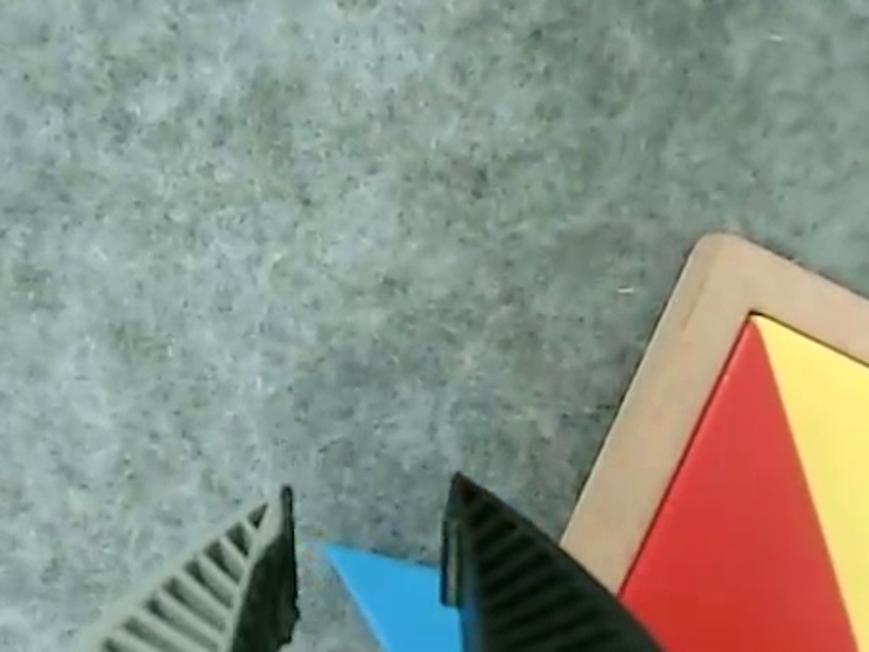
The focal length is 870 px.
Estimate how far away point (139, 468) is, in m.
0.14
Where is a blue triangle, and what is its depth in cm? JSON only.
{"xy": [397, 593], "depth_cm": 14.3}
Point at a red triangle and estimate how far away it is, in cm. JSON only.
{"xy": [735, 589], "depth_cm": 14.8}
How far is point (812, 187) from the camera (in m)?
0.16
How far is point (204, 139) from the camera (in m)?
0.14
